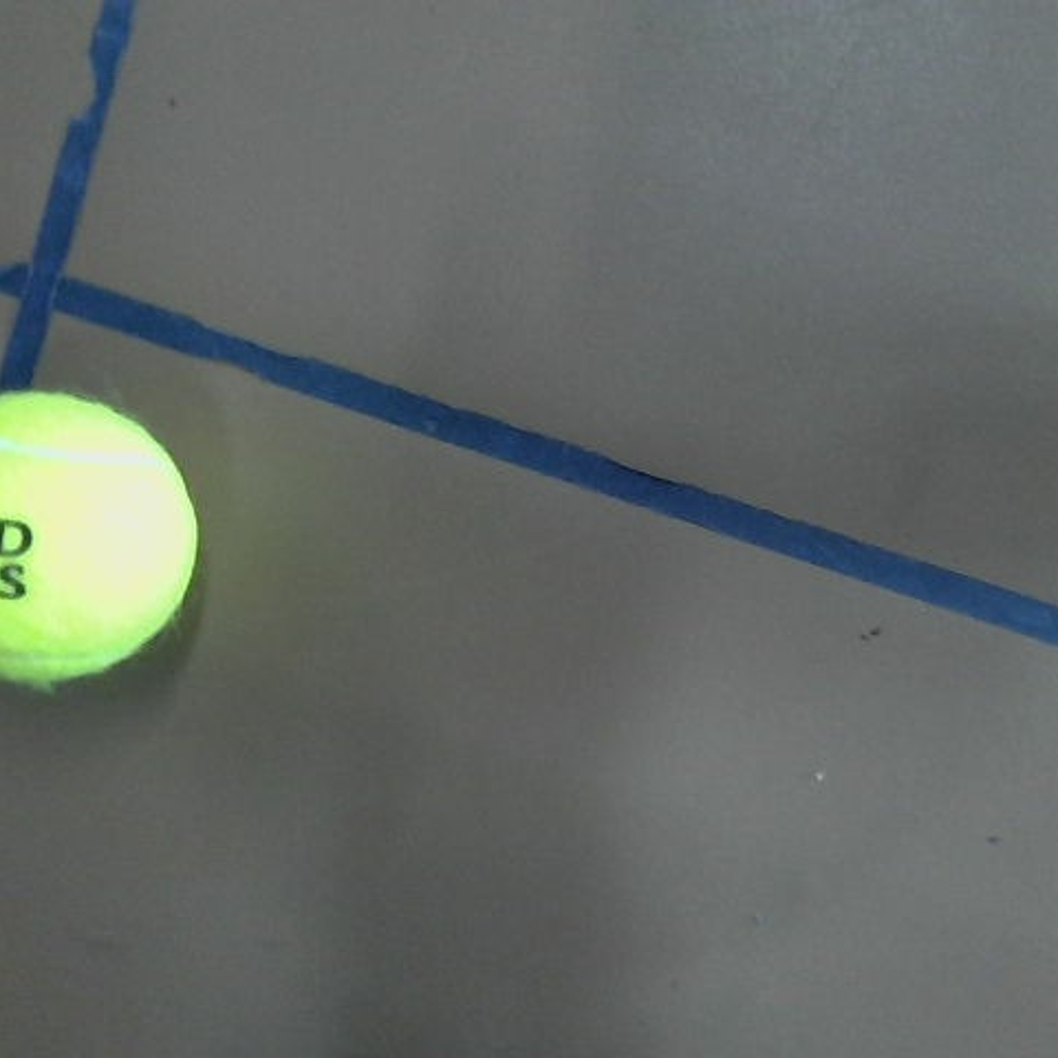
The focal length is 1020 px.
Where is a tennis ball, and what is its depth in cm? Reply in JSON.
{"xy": [40, 508], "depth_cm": 22.2}
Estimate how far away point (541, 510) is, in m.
0.28
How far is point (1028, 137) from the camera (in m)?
0.26
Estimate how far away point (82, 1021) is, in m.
0.29
